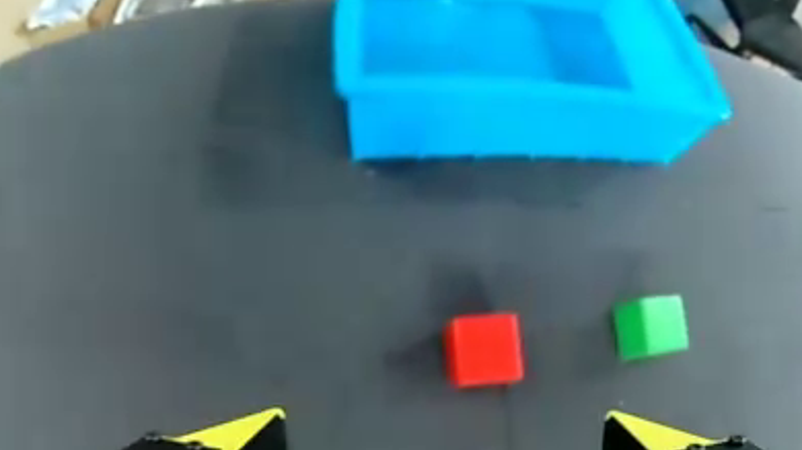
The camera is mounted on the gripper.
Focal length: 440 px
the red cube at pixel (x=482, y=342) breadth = 0.034 m
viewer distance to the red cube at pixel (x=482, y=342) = 0.192 m
